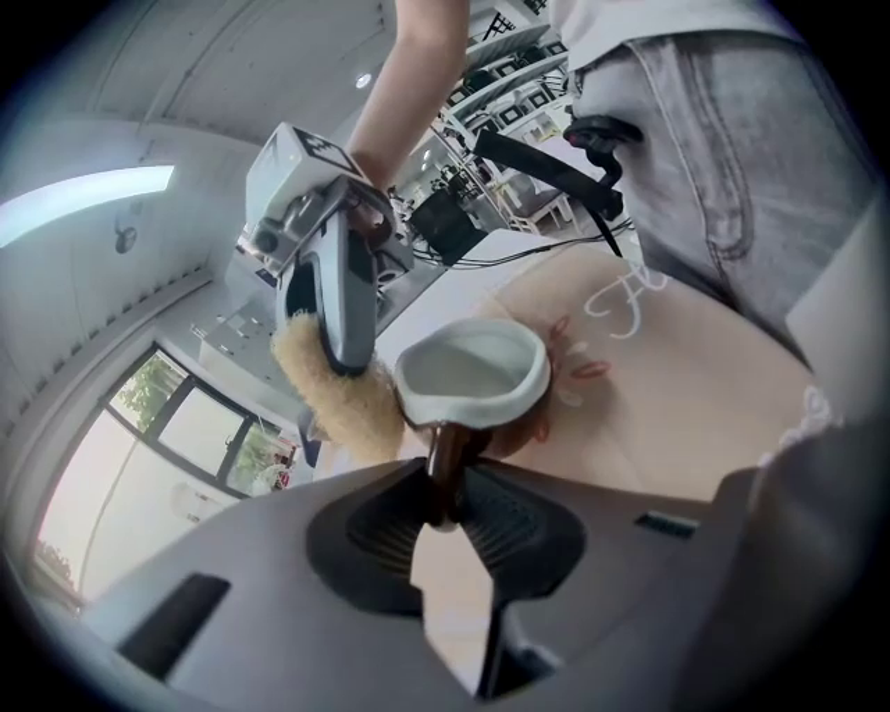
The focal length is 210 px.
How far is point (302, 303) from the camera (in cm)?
14.0
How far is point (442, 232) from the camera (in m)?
1.681
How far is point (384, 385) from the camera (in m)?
0.117
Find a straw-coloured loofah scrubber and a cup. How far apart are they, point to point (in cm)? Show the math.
Straw-coloured loofah scrubber: pixel (356, 412), depth ≈ 10.1 cm
Cup: pixel (470, 387), depth ≈ 13.5 cm
Difference in the image plane ≈ 6.3 cm
Depth difference = 13.5 − 10.1 = 3.4 cm
Straight-line distance = √(difference in the image plane² + depth difference²) = √(6.3² + 3.4²) = 7.2 cm
